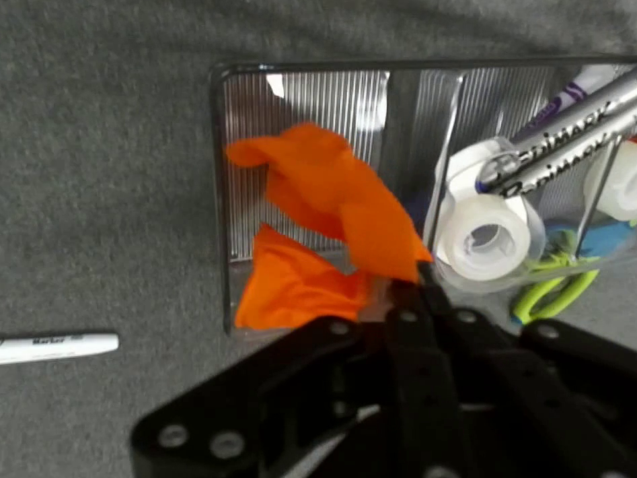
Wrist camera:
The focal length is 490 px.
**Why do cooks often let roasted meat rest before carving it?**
Resting helps the meat hold on to its juices when it is cut.

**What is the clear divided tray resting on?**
A grey fabric surface

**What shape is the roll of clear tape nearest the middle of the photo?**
It is round like a ring, with a hole in the center.

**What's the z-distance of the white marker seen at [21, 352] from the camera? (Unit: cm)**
25.6 cm

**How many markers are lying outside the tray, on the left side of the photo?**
Just one

